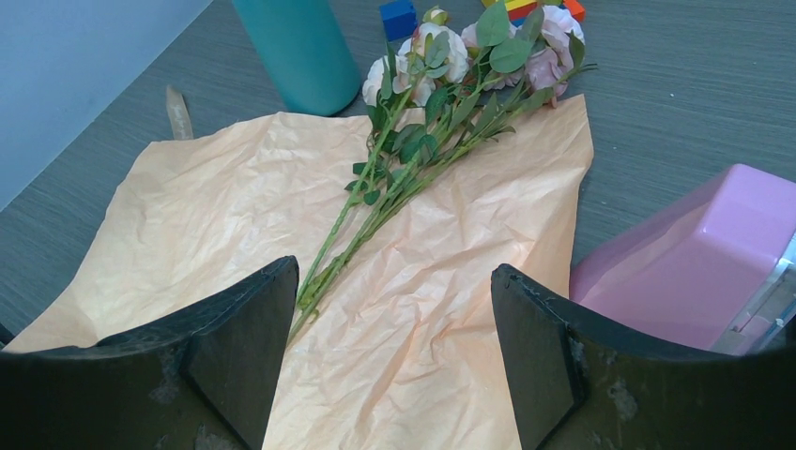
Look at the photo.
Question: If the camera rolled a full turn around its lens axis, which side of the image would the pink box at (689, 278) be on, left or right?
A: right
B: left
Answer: A

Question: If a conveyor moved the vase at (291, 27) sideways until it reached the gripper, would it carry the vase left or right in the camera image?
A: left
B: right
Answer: B

